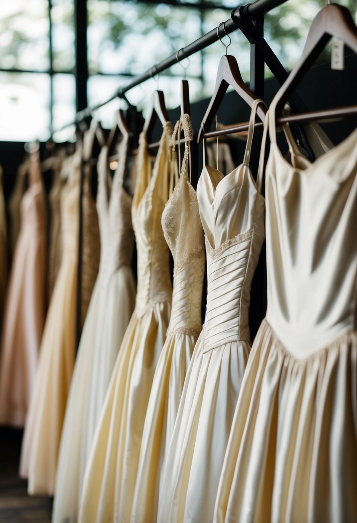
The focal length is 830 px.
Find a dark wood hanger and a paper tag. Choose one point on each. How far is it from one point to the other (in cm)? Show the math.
Dark wood hanger: pixel (221, 87), depth ≈ 192.7 cm
Paper tag: pixel (337, 55), depth ≈ 162.0 cm
Offset in the image plane ≈ 21.0 cm
Depth offset = 192.7 - 162.0 = 30.7 cm
Distance = √(offset in the image plane² + depth offset²) = √(21.0² + 30.7²) = 37.2 cm
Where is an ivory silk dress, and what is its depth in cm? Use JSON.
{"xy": [58, 338], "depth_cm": 302.8}
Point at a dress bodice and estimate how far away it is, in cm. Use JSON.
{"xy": [231, 247], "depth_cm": 183.5}
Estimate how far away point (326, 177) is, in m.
1.579
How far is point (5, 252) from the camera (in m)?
3.804
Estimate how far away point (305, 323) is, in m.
1.649
